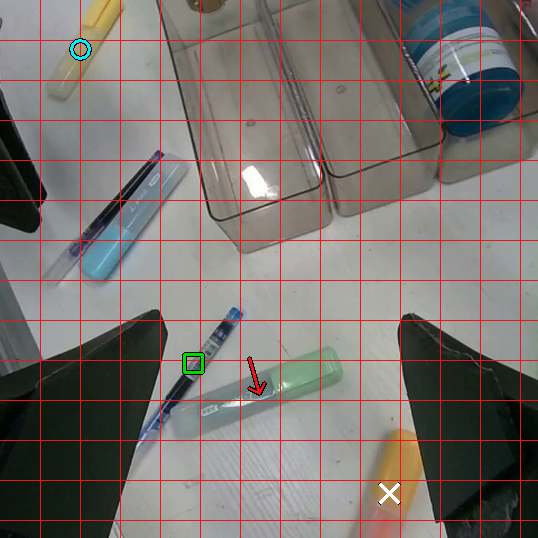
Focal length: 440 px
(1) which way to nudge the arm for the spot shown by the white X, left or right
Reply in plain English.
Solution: From what I can see, right.
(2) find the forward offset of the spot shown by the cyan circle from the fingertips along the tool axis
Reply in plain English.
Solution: Approximately 34.9 cm.
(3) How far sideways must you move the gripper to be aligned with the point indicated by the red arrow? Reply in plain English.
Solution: 2.0 cm to the left.
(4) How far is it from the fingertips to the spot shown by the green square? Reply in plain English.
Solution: It measures 17.6 cm.
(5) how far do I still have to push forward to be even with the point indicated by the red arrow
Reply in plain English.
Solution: 3.9 cm in the pointing direction.
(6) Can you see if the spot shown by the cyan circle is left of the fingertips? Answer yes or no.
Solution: yes
